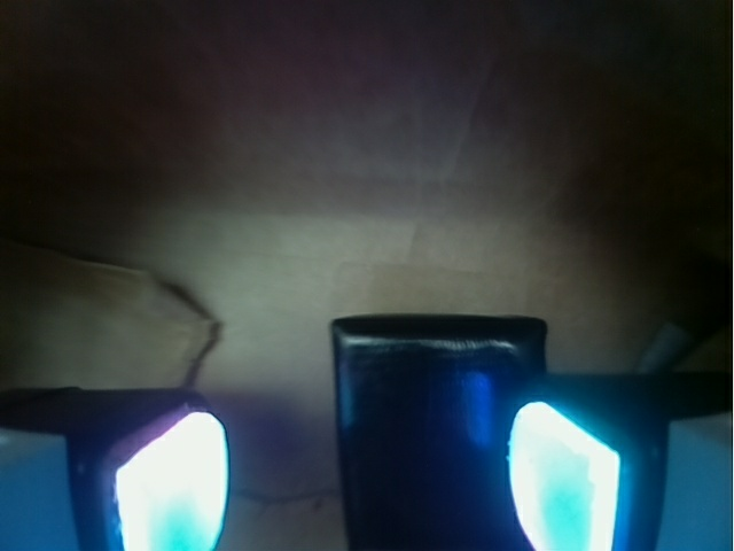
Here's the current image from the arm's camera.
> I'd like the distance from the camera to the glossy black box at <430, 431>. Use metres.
roughly 0.081 metres
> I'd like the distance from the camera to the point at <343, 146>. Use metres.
roughly 0.085 metres
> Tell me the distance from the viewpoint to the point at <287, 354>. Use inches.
roughly 3.6 inches
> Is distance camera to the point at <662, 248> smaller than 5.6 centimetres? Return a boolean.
false
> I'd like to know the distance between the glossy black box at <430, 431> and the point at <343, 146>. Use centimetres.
roughly 6.6 centimetres
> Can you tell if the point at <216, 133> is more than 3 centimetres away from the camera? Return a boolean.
true
